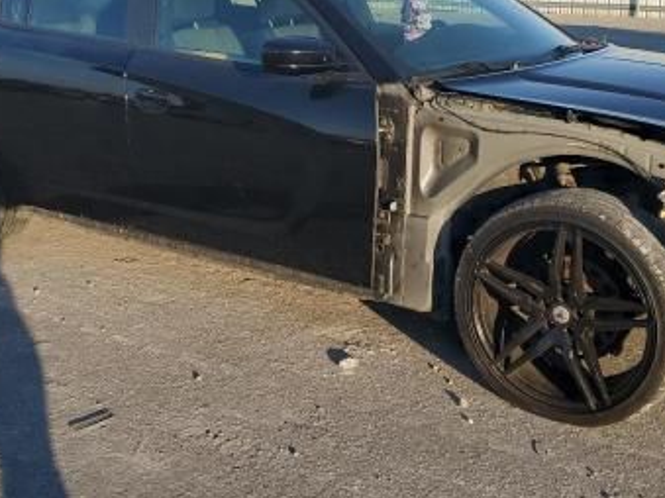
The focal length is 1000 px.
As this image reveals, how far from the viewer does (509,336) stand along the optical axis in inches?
142

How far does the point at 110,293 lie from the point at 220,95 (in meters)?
1.26

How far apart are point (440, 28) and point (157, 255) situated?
6.57 feet

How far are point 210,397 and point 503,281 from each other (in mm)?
1149

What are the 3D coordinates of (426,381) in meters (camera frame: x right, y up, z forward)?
(0.36, -0.50, 3.80)

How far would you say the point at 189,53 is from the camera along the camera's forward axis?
4208 mm

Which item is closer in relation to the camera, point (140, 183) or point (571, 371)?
point (571, 371)

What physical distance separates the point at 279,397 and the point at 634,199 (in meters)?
1.48

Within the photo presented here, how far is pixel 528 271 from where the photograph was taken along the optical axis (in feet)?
11.8

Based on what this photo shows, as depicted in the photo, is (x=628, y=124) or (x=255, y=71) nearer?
(x=628, y=124)

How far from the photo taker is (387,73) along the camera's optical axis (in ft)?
12.0

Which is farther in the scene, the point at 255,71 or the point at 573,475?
the point at 255,71

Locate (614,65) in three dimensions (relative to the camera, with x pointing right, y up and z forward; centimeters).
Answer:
(117, 76, 405)

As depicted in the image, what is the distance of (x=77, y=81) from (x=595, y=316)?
8.33 ft

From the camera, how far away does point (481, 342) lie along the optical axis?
3.61m

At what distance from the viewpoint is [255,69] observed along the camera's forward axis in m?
3.98

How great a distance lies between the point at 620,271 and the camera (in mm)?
3362

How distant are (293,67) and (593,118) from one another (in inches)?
43.6

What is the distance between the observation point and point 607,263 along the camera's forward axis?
3378 mm

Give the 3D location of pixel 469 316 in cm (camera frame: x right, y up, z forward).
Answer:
(50, -24, 360)

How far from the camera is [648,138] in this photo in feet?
10.7
